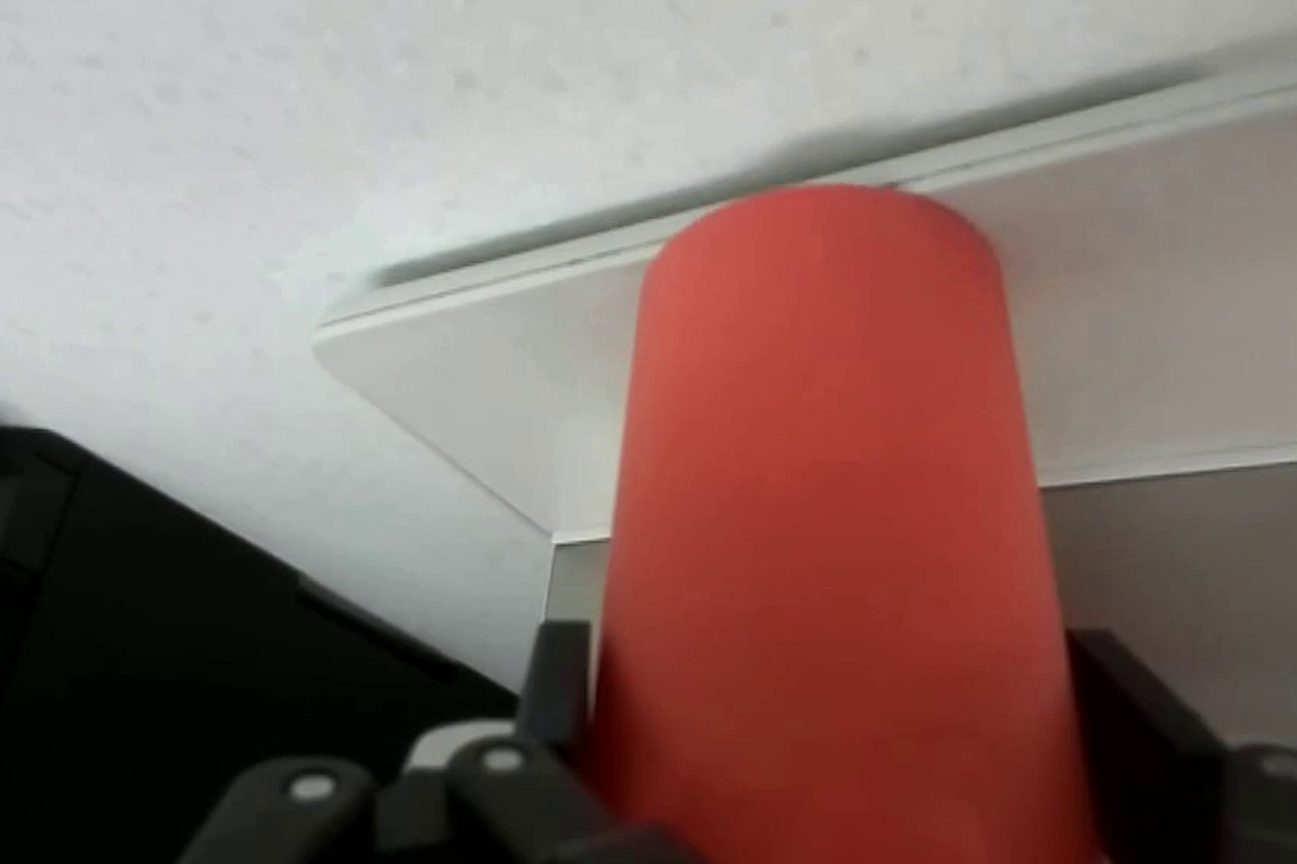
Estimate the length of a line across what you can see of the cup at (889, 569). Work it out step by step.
Physical size ≈ 6.3 cm
Edges: (602, 617), (1047, 543)
Size in pixels = √((1047 − 602)² + (617 − 543)²) = 451 px
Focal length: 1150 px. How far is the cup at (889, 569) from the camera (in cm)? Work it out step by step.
Depth = focal length × physical size / size in pixels = 1150 × 6.3 / 451 = 16.1 cm
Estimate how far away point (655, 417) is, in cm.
17.2
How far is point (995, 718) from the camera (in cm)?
14.0
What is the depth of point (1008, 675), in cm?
14.3
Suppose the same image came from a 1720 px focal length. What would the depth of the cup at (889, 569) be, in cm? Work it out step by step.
Depth = focal length × physical size / size in pixels = 1720 × 6.3 / 451 = 24.0 cm
